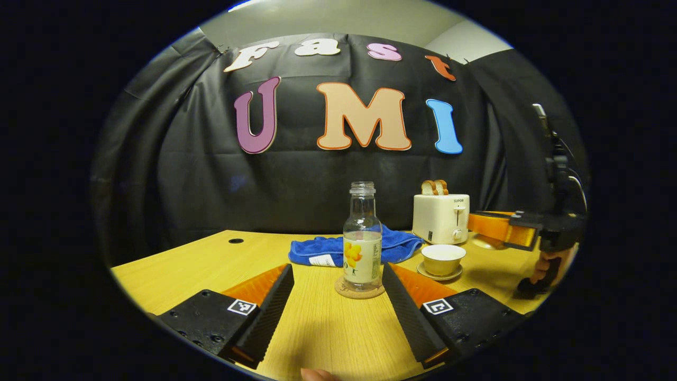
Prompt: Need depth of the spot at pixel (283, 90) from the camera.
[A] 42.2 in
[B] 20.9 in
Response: [B] 20.9 in

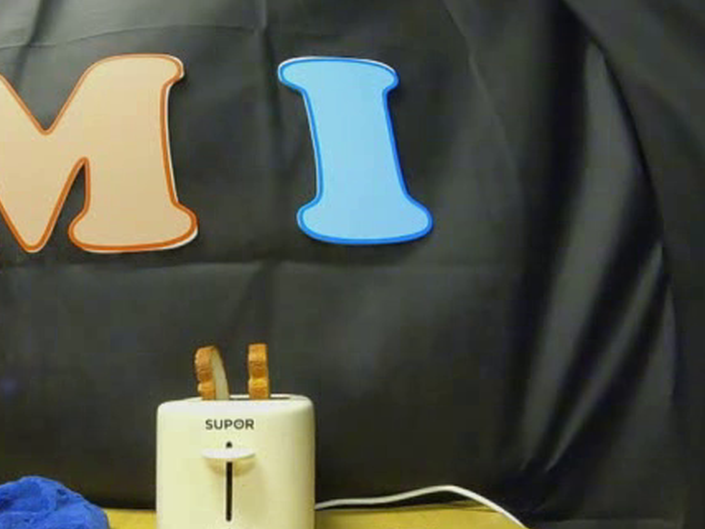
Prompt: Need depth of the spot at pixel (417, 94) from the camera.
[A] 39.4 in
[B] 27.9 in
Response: [B] 27.9 in

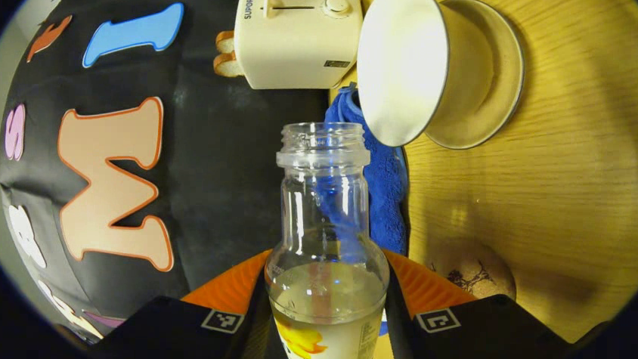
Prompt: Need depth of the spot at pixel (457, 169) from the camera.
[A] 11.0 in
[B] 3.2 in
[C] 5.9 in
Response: [C] 5.9 in

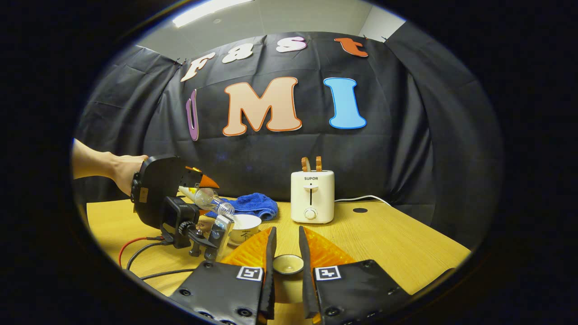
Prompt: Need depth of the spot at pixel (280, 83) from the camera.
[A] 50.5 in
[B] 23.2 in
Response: [B] 23.2 in

